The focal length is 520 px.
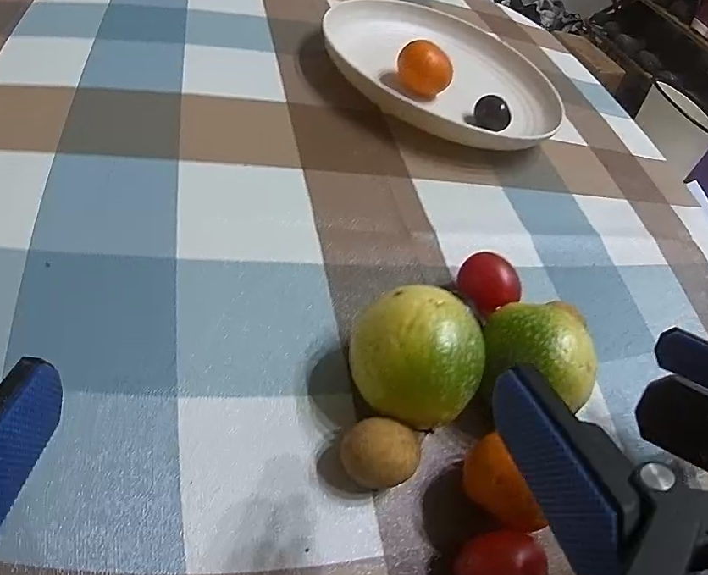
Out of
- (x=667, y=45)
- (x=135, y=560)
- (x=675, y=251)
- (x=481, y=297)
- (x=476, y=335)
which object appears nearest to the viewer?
(x=135, y=560)

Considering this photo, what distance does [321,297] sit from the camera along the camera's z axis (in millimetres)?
225

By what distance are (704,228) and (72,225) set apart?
475 millimetres

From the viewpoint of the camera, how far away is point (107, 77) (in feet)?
0.904

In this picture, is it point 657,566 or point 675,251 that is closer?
point 657,566

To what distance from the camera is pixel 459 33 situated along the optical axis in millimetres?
425

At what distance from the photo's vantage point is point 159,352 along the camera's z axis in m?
0.186

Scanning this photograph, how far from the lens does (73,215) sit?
0.209 meters

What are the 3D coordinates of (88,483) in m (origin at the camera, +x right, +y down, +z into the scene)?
(-0.084, 0.068, 0.148)

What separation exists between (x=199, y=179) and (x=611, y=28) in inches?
71.25

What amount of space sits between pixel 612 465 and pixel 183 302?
0.169 metres

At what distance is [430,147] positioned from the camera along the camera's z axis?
1.057ft

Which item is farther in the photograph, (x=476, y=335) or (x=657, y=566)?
(x=476, y=335)

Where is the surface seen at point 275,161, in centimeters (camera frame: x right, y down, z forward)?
(-4.1, -6.7, 27.1)

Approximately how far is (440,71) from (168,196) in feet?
0.682

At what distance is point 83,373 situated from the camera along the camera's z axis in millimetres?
171

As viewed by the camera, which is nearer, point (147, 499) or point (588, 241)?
point (147, 499)

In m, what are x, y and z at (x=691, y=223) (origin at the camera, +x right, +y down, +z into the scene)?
(0.296, -0.043, 0.383)

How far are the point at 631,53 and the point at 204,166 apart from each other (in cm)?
168.2

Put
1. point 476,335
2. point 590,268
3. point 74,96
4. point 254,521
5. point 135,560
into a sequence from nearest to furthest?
point 135,560 → point 254,521 → point 476,335 → point 74,96 → point 590,268

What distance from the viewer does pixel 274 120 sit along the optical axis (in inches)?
11.56

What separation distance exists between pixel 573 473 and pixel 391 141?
263 millimetres

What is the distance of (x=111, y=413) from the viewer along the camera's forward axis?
0.543 ft
